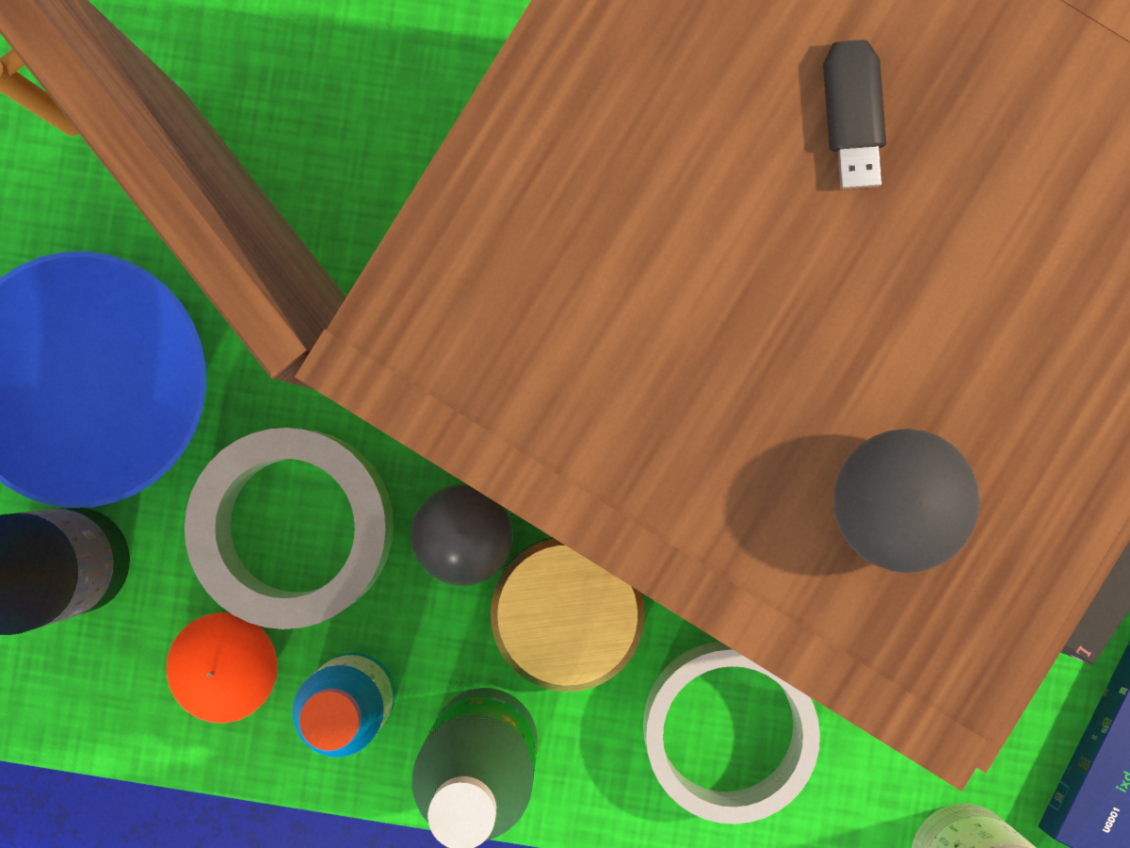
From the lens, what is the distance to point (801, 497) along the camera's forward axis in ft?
1.959

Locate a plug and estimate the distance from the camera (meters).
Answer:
(855, 111), 0.589 meters

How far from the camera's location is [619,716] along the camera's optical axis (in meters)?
1.096

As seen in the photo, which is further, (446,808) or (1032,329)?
(446,808)

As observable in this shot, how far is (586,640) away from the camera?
106.2 cm

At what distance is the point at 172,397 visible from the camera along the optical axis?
1088mm

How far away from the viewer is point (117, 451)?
109.2cm

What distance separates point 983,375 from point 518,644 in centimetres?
50.8

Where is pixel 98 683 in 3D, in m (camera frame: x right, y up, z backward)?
(-0.265, -0.147, -1.097)

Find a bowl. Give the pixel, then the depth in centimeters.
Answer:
(93, 379), 109.6 centimeters

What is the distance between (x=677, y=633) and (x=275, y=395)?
26.5 centimetres

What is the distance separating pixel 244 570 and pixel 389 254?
20.59 inches

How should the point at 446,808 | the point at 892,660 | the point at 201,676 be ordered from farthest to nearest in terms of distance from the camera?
the point at 201,676
the point at 446,808
the point at 892,660

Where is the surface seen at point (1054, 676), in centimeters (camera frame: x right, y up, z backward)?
(27.7, -14.3, -109.5)

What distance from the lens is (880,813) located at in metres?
1.094

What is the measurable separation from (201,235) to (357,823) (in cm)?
121.7

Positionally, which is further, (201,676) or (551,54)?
(201,676)

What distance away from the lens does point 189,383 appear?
1.077 meters

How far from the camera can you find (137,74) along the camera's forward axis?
2.690 feet
